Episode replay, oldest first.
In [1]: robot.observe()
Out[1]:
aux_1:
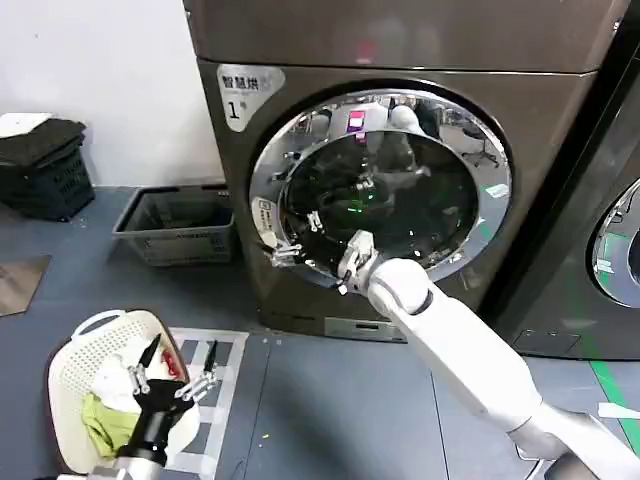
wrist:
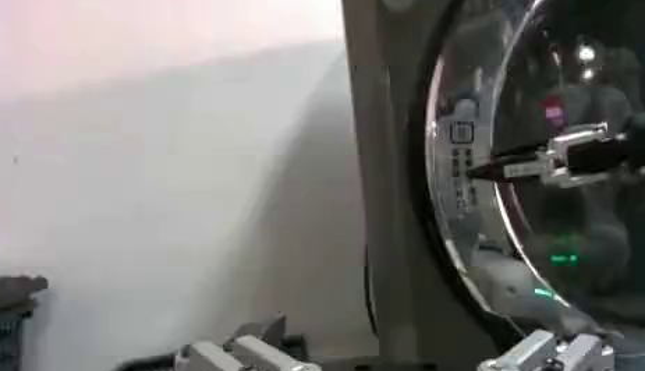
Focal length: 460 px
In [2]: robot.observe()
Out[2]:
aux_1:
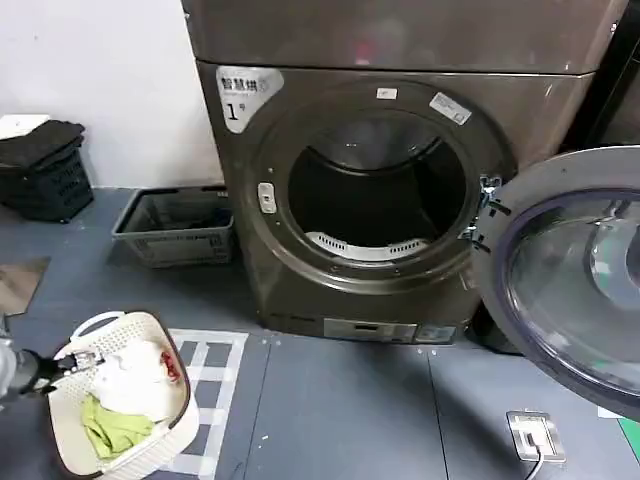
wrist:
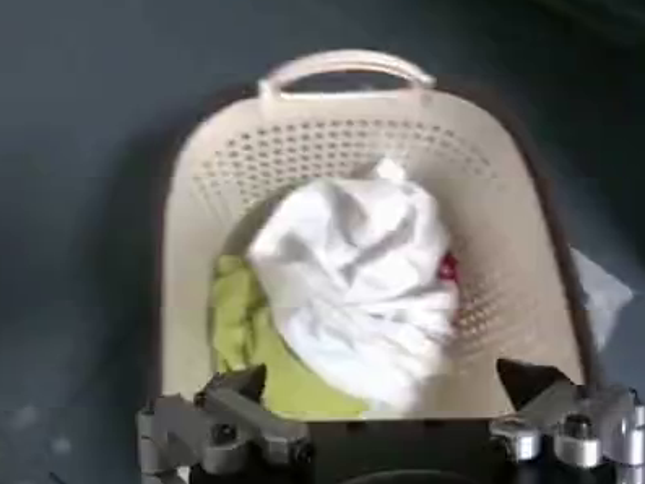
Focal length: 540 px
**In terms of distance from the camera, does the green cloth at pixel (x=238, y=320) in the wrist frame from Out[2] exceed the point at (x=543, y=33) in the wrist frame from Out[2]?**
No

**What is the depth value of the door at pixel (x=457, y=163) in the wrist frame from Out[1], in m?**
0.44 meters

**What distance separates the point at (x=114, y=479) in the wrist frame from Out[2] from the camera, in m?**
0.52 meters

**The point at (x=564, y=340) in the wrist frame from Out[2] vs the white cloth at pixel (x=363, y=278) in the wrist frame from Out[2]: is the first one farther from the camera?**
No

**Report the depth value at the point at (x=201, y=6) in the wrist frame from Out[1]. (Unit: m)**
1.32 meters

